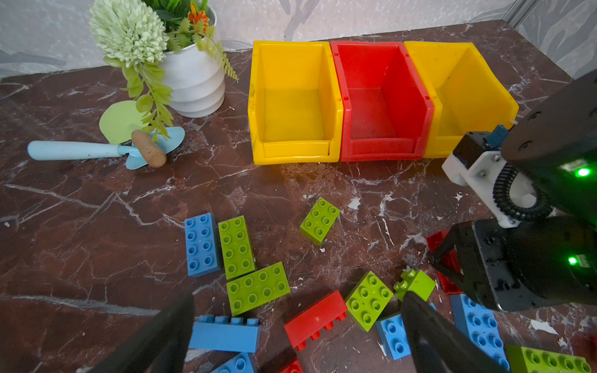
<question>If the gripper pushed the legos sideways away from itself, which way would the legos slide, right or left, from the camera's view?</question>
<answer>left</answer>
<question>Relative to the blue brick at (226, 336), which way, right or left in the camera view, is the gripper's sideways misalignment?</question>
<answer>right</answer>
